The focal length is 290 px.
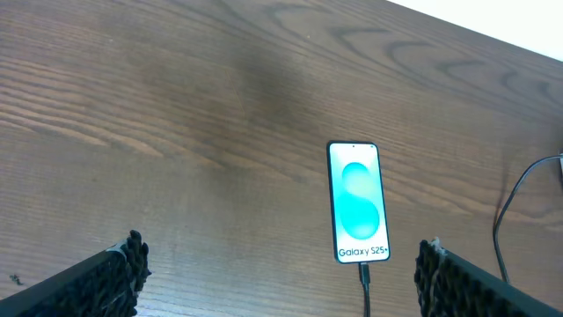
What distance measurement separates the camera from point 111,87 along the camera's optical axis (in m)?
0.34

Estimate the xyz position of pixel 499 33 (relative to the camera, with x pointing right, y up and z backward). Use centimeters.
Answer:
(41.5, 24.3, -54.5)

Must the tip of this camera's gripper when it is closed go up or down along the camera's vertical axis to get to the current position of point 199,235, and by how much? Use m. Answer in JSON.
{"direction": "down", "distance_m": 0.053}

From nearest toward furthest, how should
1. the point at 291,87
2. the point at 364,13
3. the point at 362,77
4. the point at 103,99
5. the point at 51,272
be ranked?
1. the point at 51,272
2. the point at 103,99
3. the point at 291,87
4. the point at 362,77
5. the point at 364,13

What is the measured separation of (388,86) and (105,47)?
1.320 ft

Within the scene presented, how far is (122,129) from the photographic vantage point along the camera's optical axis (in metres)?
0.33

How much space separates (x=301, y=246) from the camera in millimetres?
352

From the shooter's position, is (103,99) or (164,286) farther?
(103,99)

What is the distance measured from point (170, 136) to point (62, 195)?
0.418 ft

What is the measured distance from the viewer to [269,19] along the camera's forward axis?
42.6 centimetres

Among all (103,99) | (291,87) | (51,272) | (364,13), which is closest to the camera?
(51,272)

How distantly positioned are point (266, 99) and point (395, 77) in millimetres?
221

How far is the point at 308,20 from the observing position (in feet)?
1.46

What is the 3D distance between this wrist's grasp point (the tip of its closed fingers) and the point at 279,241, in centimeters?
26.1

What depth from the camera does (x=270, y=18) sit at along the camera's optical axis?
427mm

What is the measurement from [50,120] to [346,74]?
0.39m

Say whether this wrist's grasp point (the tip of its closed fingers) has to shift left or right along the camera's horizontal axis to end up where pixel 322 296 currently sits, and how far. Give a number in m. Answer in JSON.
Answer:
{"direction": "right", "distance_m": 0.047}

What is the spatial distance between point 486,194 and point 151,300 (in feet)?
1.62

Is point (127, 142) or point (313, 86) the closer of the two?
point (127, 142)

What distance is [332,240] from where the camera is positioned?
0.36 metres

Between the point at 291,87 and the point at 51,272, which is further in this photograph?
the point at 291,87

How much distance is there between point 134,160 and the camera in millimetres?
329

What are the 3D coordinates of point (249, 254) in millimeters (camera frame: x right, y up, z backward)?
(-40, -112, -334)

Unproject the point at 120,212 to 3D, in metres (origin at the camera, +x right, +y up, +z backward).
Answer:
(-0.179, -0.059, -0.312)

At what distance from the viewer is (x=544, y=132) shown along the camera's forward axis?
521mm

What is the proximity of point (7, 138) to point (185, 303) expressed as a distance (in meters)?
0.26

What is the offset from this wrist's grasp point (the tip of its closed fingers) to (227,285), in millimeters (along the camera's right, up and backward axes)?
(-62, -108, -224)
